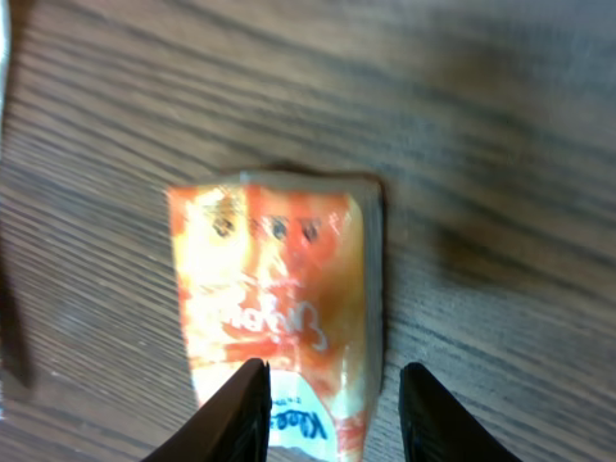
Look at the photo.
(1) Tell me if the tool tip is pointed at the packet at (279,230) with no more than 2cm of miss.
Solution: nope
